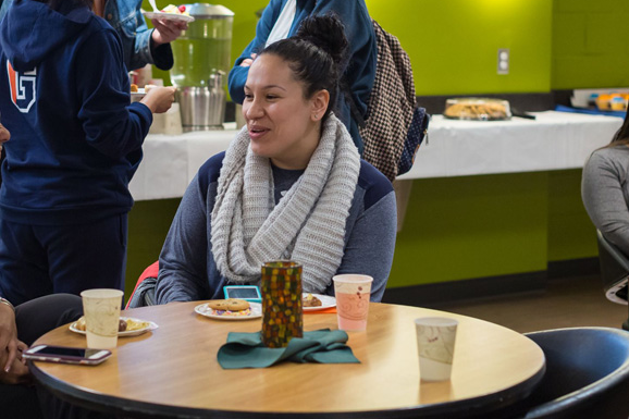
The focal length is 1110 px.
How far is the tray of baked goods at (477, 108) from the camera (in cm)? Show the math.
Edge pixels: (444, 109), (510, 108)
Actual span ≈ 29.1 cm
Apparent span = sqrt((510 - 444)^2 + (109 - 108)^2) = 66 px
Distance = focal length * actual span / apparent span = 1110 * 29.1 / 66 = 489.4 cm
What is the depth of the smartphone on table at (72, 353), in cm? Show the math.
Edge pixels: (23, 351), (107, 358)
Actual span ≈ 13.7 cm
Apparent span = sqrt((107 - 23)^2 + (358 - 351)^2) = 84 px
Distance = focal length * actual span / apparent span = 1110 * 13.7 / 84 = 181.0 cm
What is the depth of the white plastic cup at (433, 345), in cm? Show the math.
Edge pixels: (436, 317), (436, 381)
Actual span ≈ 9.7 cm
Apparent span = 381 - 317 = 64 px
Distance = focal length * actual span / apparent span = 1110 * 9.7 / 64 = 168.2 cm
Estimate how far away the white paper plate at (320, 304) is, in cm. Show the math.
Edge pixels: (302, 303), (335, 303)
Actual span ≈ 6.5 cm
Apparent span = 335 - 302 = 33 px
Distance = focal length * actual span / apparent span = 1110 * 6.5 / 33 = 218.6 cm
